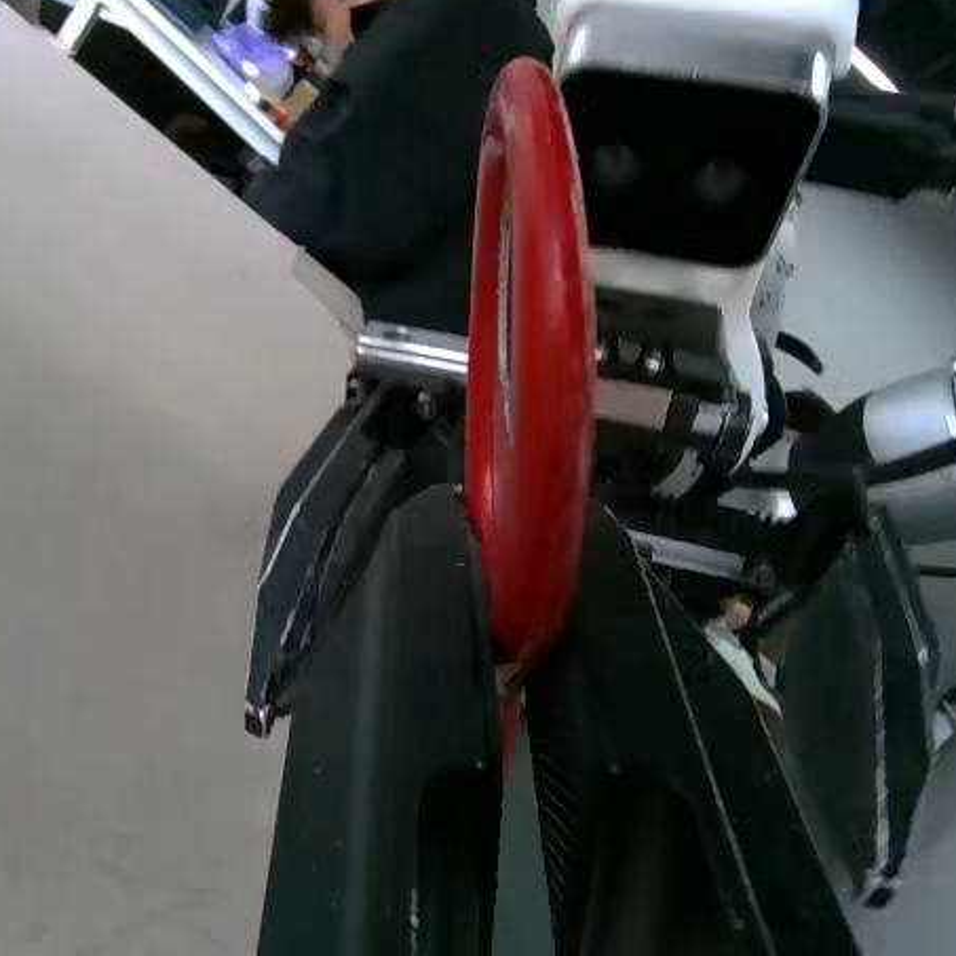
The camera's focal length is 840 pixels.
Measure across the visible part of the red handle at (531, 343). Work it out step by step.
Actual size ~ 5.5 cm
Edge pixels: (523, 661), (539, 64)
Size in the image = sqrt((539 - 523)**2 + (661 - 64)**2) = 597 px
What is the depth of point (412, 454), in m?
0.146
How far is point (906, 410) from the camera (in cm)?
33.0
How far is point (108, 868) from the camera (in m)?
0.159
